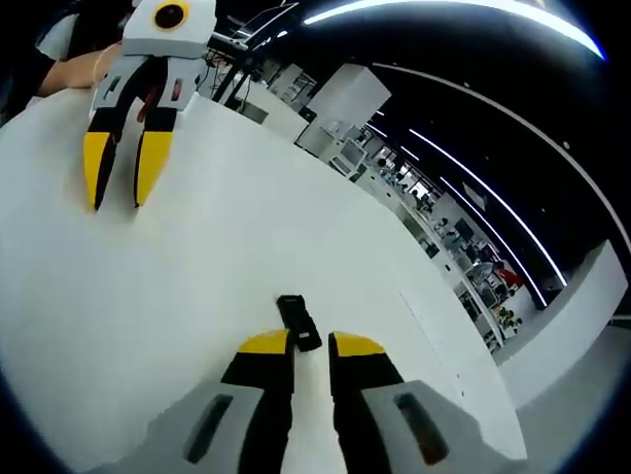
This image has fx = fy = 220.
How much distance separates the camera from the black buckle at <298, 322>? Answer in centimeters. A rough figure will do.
14 cm
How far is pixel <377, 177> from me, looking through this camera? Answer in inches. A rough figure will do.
118 in
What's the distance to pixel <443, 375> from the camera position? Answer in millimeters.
213 mm
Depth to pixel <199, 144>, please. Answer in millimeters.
239 mm
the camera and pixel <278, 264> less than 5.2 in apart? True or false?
false
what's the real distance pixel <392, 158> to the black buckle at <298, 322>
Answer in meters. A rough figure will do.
5.77 m
